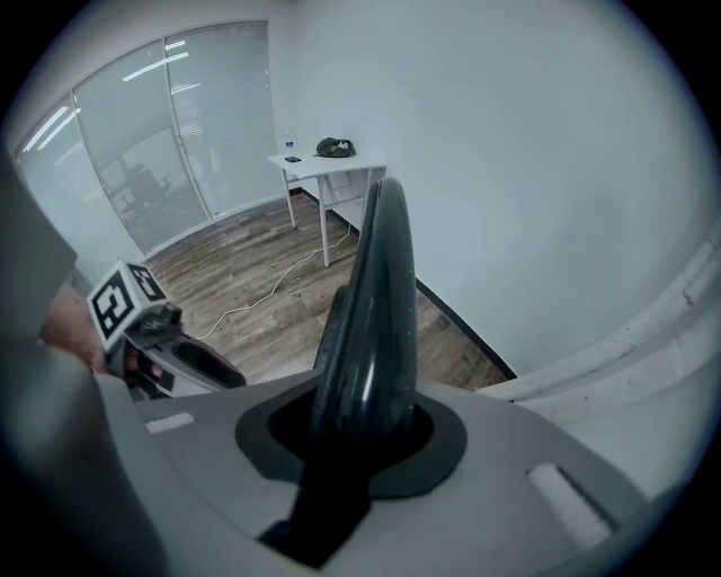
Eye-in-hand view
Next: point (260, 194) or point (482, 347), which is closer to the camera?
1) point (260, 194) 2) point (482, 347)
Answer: 2)
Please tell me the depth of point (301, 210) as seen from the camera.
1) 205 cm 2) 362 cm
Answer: 1)
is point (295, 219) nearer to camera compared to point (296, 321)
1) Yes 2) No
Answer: 2)
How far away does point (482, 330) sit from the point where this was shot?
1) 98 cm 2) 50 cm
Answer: 1)
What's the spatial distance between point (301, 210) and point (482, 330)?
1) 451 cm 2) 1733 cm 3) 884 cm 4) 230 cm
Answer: 4)
